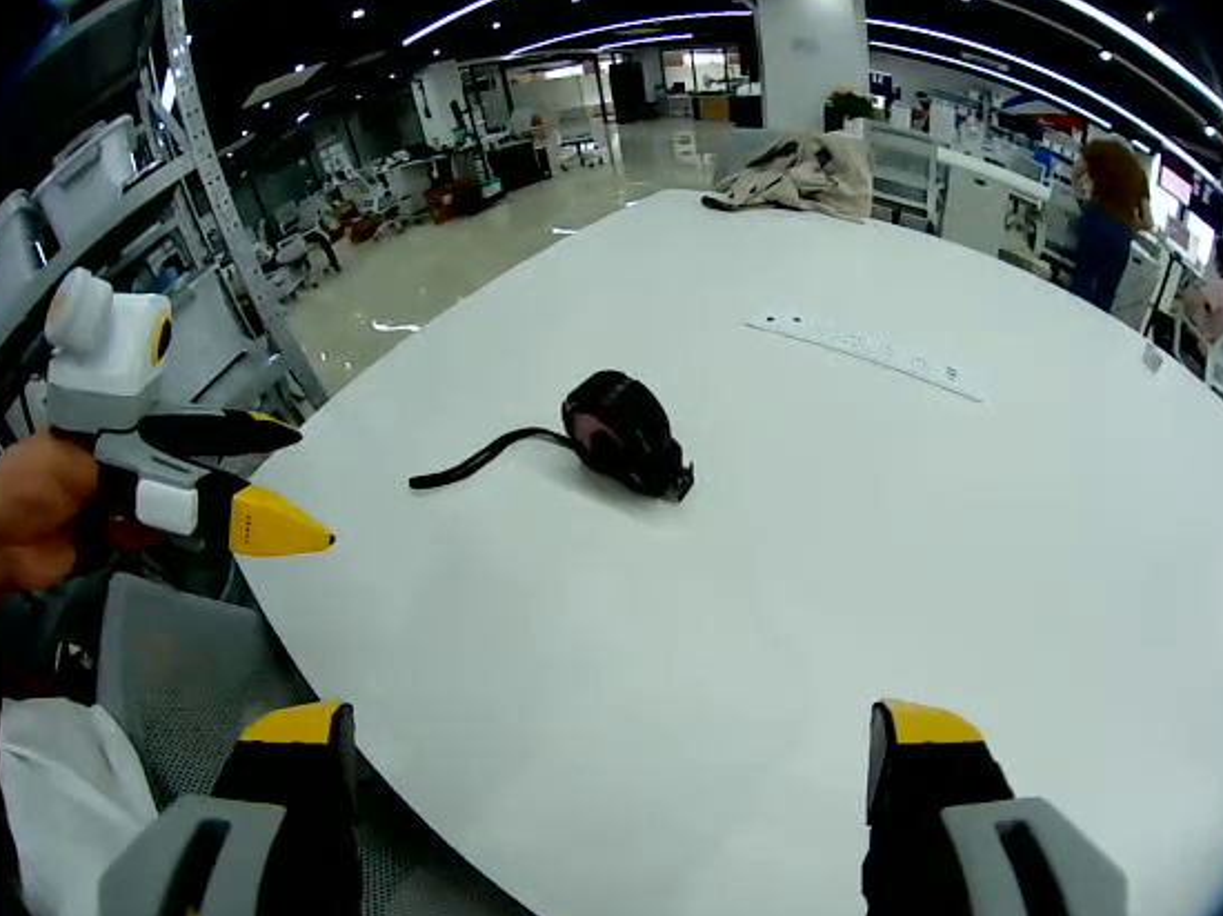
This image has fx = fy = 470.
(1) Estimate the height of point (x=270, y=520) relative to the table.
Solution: Its height is 7.0 inches.
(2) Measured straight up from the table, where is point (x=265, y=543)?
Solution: Its height is 6.8 inches.
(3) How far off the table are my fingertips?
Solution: I'd estimate 6.1 inches.
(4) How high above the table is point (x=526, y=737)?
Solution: It's 0.0 inches up.
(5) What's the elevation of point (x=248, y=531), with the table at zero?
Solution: Its height is 7.2 inches.
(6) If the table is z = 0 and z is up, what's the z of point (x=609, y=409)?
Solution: It's 3.1 inches up.
